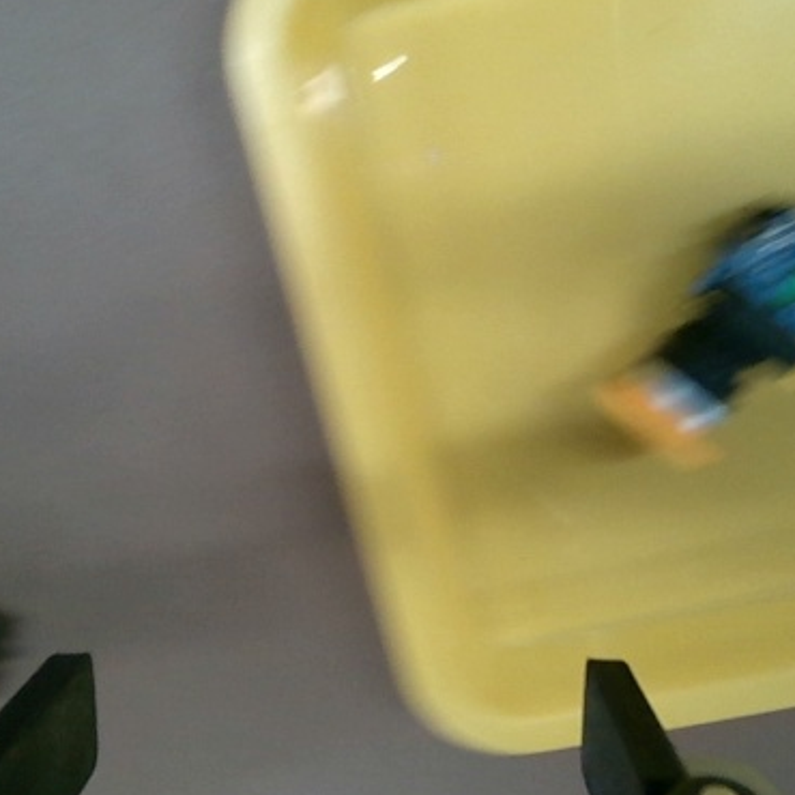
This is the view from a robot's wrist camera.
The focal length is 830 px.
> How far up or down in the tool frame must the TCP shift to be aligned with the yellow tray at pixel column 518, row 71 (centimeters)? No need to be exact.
Move the gripper 14 centimeters up.
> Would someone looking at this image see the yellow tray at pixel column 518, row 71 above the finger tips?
Yes.
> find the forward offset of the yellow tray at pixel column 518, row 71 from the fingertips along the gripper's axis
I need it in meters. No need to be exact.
0.10 meters more.
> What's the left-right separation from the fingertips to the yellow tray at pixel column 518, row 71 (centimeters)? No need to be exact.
Close to 5 centimeters to the right.
